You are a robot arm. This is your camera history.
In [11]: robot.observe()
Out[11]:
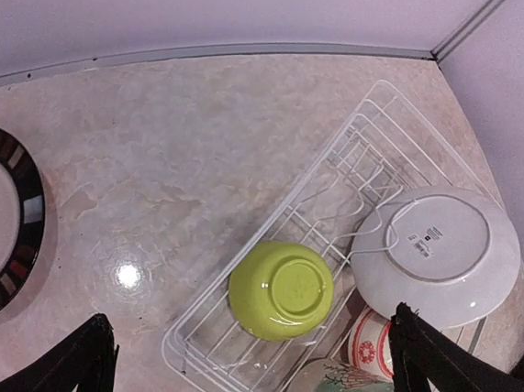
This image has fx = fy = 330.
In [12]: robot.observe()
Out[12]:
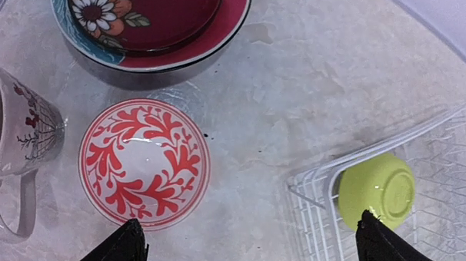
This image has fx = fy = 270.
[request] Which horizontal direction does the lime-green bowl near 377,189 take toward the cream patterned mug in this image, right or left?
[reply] left
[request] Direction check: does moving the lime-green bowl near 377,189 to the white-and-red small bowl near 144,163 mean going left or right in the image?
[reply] left
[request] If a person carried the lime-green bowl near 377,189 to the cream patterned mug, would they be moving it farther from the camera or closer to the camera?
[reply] closer
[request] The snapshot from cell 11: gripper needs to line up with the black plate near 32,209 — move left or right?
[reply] left
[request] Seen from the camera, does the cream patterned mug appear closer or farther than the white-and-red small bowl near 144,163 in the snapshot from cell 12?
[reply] closer
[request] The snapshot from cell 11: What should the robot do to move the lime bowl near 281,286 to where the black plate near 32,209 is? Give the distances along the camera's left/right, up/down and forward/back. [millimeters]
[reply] 250 to the left, 69 up and 10 back
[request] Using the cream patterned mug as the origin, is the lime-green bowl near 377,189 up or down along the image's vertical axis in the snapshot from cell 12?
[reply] down
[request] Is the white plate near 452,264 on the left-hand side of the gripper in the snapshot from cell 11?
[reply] no
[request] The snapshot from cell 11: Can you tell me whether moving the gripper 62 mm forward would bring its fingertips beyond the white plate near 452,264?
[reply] no
